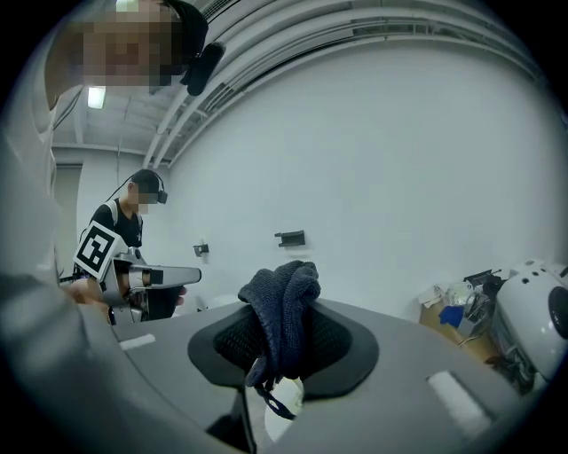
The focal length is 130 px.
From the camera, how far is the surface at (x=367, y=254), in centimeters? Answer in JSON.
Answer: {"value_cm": 68.3}
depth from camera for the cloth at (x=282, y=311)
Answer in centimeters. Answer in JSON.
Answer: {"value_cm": 8.3}
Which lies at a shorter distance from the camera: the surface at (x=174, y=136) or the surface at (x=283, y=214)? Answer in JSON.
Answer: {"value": "surface at (x=283, y=214)"}
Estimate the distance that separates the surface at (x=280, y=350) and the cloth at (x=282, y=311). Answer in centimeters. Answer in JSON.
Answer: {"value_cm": 3.1}
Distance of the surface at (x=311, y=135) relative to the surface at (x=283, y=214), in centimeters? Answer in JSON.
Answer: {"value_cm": 56.8}
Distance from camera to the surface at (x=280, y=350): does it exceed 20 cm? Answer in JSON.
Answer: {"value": false}
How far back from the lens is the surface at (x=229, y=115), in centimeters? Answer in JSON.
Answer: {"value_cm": 109.8}
